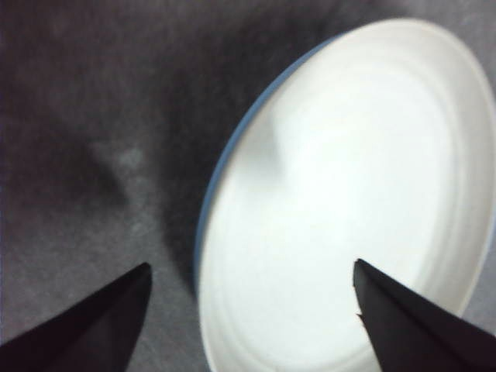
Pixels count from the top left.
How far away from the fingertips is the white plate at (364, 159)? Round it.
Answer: 10 cm
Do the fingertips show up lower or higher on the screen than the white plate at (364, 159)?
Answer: lower
